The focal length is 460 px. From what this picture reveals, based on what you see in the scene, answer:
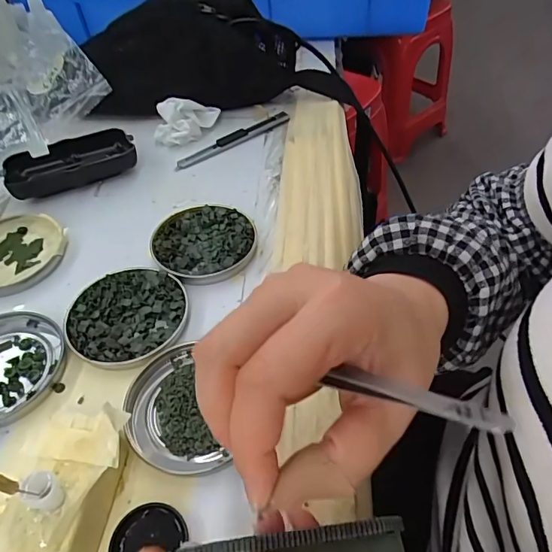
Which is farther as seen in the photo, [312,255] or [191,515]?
[312,255]

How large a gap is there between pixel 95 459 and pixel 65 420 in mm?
30

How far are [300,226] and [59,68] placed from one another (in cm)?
32.5

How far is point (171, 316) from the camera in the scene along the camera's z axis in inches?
12.07

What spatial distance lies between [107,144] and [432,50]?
162.6cm

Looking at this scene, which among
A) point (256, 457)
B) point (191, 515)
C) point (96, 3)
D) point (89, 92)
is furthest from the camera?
point (96, 3)

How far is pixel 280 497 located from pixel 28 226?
0.325 m

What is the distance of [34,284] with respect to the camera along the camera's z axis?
33.6cm

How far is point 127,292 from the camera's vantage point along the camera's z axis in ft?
1.052

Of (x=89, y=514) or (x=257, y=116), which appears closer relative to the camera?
(x=89, y=514)

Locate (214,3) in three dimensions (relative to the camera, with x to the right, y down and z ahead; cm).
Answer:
(-6.1, -27.0, 45.6)

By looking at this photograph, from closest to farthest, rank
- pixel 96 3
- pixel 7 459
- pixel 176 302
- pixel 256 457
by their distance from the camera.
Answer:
pixel 256 457, pixel 7 459, pixel 176 302, pixel 96 3

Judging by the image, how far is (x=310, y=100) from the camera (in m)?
0.509

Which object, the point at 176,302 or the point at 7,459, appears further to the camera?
the point at 176,302

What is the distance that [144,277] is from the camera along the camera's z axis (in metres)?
0.325

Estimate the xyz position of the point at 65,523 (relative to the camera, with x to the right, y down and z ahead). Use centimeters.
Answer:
(-9.0, 10.6, 19.8)

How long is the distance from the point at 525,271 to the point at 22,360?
33.7 centimetres

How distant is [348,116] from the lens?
0.528 metres

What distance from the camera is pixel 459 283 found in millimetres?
246

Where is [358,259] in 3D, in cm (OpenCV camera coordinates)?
(4.8, -0.9, 26.7)

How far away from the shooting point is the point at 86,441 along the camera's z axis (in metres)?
0.222

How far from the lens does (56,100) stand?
463 millimetres

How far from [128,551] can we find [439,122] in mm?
1998
